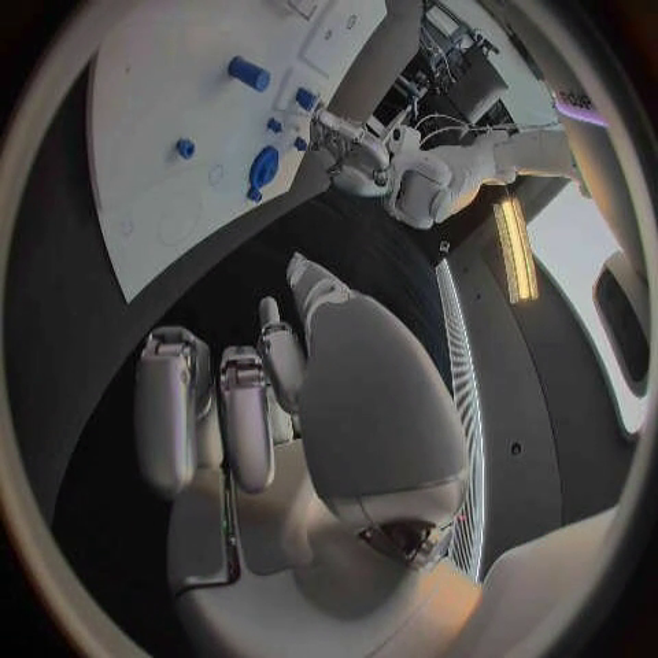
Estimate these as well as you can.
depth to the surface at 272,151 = 23.4 cm
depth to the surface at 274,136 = 22.4 cm
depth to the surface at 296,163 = 35.2 cm
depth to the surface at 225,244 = 32.5 cm
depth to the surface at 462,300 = 189.9 cm
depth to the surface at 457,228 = 224.9 cm
